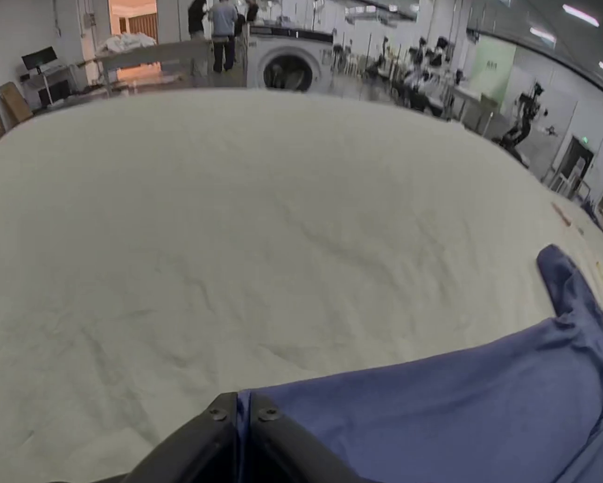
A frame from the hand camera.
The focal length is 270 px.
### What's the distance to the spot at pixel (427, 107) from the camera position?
~414.9 centimetres

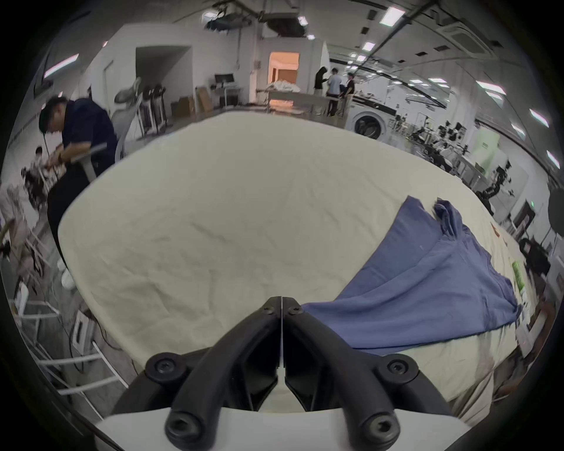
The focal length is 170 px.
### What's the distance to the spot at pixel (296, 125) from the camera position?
~73.9 centimetres

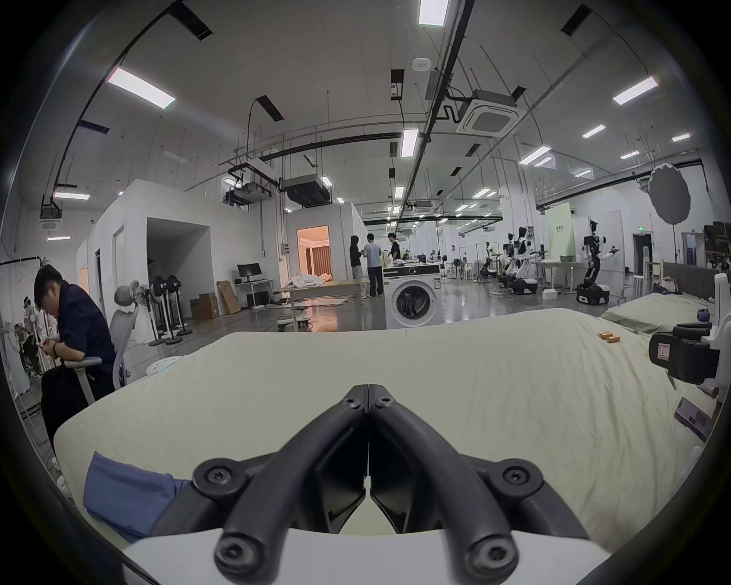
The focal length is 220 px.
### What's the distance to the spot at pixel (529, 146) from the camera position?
~513.8 centimetres

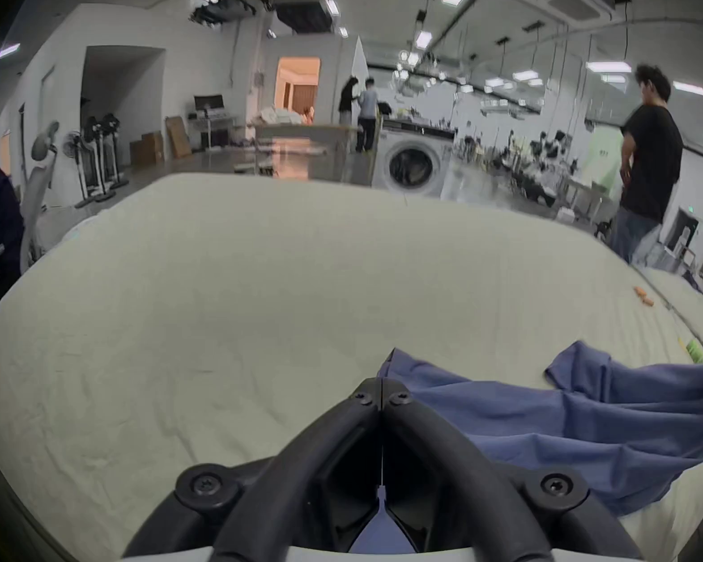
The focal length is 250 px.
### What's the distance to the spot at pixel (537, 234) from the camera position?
~70.1 centimetres

